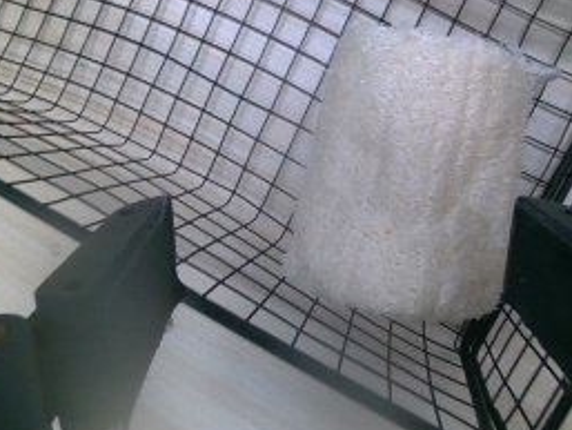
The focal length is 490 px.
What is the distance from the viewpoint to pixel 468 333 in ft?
0.594

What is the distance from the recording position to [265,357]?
0.202 meters

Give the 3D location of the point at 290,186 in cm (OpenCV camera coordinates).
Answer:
(0.2, -1.2, 19.4)

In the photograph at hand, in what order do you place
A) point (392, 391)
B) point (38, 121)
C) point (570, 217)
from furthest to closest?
point (38, 121), point (392, 391), point (570, 217)

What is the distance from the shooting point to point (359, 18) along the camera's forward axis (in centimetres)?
18.2

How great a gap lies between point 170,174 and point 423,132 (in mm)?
117

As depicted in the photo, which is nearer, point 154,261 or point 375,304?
point 154,261

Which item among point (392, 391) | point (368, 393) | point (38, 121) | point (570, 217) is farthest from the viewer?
point (38, 121)

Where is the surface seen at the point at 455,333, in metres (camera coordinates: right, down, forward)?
(0.064, 0.045, 0.183)

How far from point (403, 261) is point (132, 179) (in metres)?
0.134

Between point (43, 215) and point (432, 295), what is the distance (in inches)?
4.08

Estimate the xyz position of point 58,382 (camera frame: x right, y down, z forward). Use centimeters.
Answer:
(-3.2, 2.3, 6.9)

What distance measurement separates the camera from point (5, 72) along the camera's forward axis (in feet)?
0.739

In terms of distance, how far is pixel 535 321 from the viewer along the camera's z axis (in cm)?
8.6

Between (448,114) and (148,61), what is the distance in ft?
0.452

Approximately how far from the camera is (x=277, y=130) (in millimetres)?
194

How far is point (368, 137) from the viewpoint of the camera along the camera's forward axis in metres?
0.128

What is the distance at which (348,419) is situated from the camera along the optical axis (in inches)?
7.70

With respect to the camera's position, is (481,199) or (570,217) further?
(481,199)

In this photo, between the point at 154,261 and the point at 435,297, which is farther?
the point at 435,297

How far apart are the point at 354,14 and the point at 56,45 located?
5.26 inches

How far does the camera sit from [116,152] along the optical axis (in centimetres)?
21.1

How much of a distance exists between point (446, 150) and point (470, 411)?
0.377 feet
